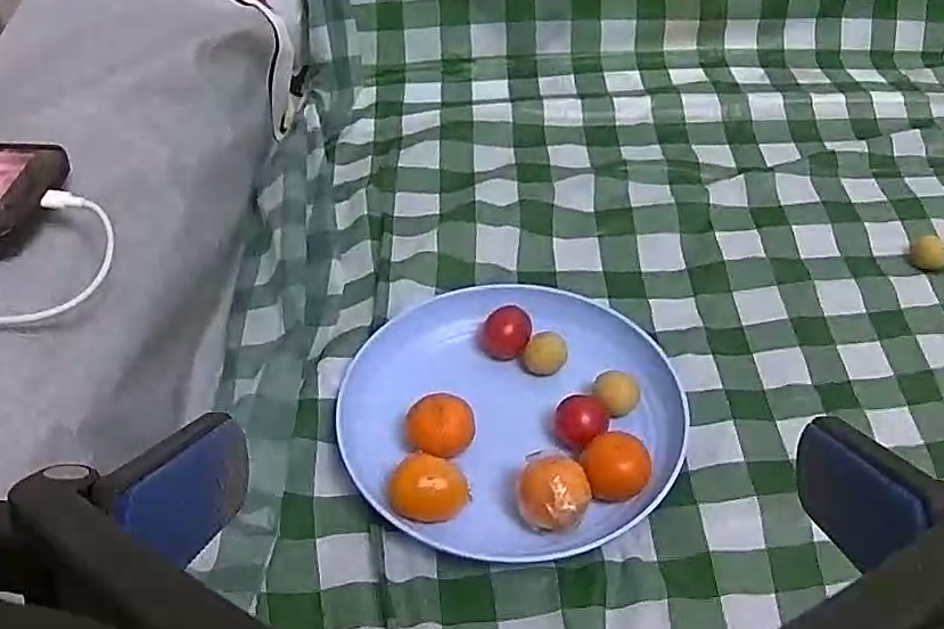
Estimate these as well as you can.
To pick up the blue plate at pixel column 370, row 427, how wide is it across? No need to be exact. About 0.19 m
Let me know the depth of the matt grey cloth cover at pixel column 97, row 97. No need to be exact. About 0.45 m
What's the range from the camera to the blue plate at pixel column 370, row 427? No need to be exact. About 0.45 m
